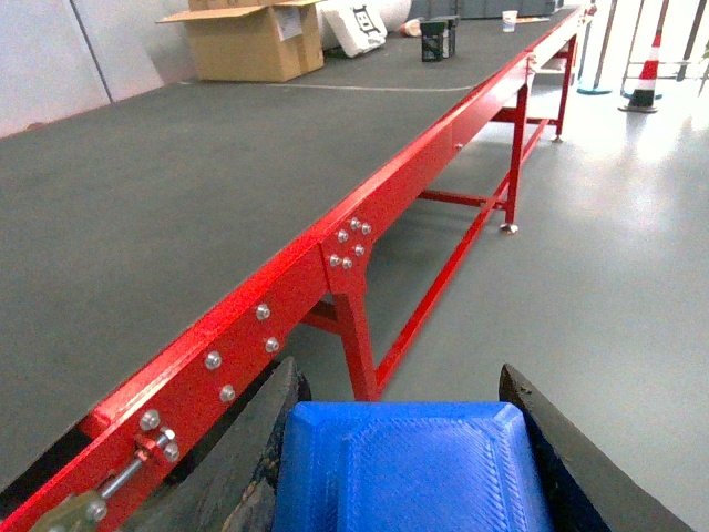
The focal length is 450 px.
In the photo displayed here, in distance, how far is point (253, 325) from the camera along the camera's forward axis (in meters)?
0.528

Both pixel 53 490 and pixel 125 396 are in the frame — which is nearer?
pixel 53 490

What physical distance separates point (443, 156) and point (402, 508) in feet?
3.399

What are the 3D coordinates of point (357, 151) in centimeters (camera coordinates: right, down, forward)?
(-1.8, -25.4, 91.8)

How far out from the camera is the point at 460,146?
1.111 metres

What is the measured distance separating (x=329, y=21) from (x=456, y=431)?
2019 millimetres

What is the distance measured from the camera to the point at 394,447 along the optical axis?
7.0cm

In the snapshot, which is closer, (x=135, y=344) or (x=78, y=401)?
(x=78, y=401)

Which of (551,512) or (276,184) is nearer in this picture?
(551,512)

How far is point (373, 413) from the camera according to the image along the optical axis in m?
0.075

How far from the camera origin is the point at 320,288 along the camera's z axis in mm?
651

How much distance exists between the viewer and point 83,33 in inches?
59.16

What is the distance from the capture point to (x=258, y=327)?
0.537 m

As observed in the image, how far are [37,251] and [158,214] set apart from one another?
0.616 feet

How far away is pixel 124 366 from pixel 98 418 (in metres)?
0.064

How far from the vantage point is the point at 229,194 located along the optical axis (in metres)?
0.800

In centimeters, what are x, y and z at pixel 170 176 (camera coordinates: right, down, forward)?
(-40.2, -19.9, 90.2)
